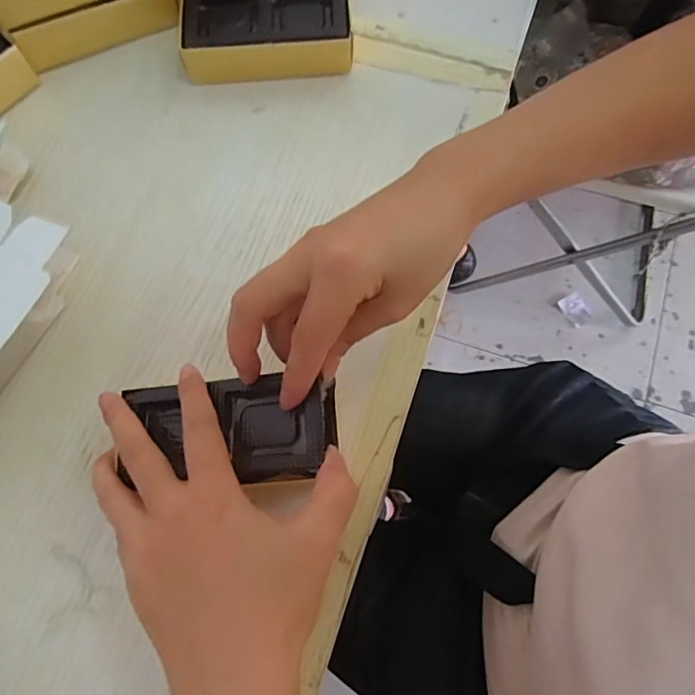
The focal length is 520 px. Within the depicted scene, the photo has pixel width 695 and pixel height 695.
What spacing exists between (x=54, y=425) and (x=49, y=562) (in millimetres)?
75

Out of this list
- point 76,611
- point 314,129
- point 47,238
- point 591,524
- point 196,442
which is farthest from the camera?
point 314,129

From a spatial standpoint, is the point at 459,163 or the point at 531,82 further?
the point at 531,82

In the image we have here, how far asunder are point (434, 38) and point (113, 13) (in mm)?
230

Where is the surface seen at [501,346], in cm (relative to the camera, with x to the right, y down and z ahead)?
(31.7, 0.1, 108.3)

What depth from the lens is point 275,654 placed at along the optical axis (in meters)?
0.196

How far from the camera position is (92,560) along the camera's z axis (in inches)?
10.65

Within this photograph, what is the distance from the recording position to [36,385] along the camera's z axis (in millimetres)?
304

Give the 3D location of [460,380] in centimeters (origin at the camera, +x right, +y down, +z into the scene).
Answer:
(11.8, 3.5, 54.8)

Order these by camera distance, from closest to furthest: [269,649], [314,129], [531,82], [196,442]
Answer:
[269,649] → [196,442] → [314,129] → [531,82]

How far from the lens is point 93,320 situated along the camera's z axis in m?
0.318

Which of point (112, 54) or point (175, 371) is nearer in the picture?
point (175, 371)

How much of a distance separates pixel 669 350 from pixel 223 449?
111.3 cm

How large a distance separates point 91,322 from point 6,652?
0.184 m

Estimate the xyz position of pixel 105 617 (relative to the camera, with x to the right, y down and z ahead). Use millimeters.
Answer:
(-126, 140, 260)

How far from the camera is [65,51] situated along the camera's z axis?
37.9cm

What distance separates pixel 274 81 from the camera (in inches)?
14.88

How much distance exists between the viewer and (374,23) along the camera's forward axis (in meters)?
0.398

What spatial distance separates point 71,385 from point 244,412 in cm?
12.0

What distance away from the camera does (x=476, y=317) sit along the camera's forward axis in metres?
1.087

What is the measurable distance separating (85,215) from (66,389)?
11.8cm

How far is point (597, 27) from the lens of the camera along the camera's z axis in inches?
26.48
